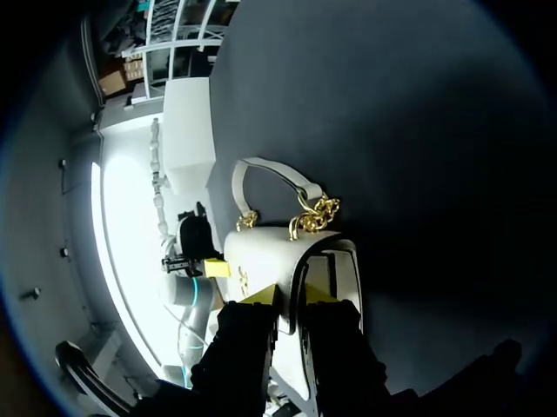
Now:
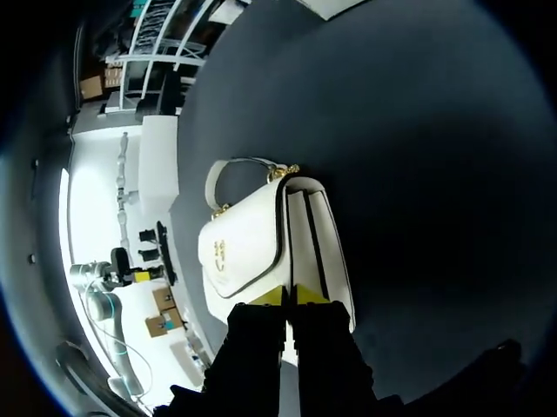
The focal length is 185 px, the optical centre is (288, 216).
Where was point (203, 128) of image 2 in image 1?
[244, 63]
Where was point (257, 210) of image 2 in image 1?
moved
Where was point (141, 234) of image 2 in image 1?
[180, 216]
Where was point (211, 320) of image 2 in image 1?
hidden
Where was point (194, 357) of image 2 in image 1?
hidden
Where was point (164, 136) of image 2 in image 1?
[194, 99]
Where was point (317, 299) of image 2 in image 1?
on the gripper
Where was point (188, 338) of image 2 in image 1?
hidden
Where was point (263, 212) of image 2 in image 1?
moved
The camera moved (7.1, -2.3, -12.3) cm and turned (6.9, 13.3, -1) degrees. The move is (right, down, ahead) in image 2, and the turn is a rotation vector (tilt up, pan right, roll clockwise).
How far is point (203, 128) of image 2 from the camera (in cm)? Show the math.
In image 1: (244, 63)
Lens distortion: too large to triangulate
Depth ≈ 33.7 cm
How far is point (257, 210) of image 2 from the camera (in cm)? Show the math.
In image 1: it moved, so can't triangulate
Depth ≈ 13.2 cm
